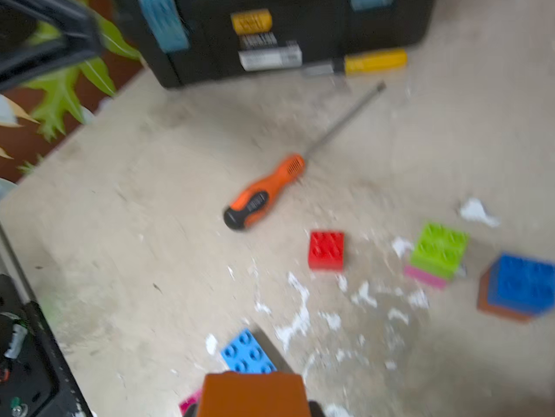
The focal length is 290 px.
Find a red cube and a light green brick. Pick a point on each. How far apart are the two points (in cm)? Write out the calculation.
Red cube: pixel (325, 239), depth ≈ 27.9 cm
Light green brick: pixel (440, 247), depth ≈ 22.8 cm
Difference across the image ≈ 7.7 cm
Depth difference = 27.9 - 22.8 = 5.1 cm
Straight-line distance = sqrt(difference across the image^2 + depth difference^2) = sqrt(7.7^2 + 5.1^2) = 9.2 cm
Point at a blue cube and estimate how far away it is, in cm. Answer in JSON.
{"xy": [522, 279], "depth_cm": 20.4}
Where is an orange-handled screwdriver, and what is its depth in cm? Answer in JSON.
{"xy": [252, 203], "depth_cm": 30.8}
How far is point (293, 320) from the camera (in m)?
0.275
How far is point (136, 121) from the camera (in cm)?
47.9
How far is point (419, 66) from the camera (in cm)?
36.6
